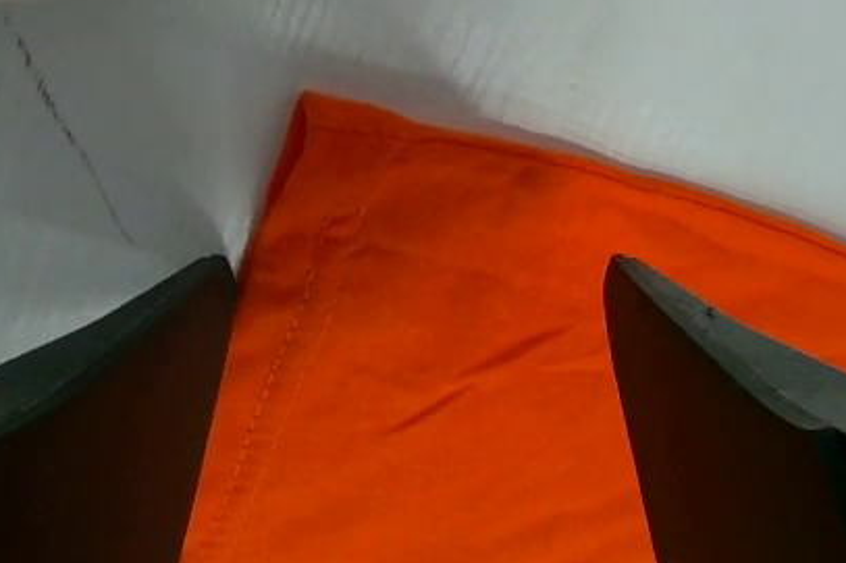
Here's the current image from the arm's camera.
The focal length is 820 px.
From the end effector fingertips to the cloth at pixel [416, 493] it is 3 inches.
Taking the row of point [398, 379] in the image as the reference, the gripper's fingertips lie above it.
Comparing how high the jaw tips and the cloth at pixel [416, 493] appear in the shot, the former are higher.
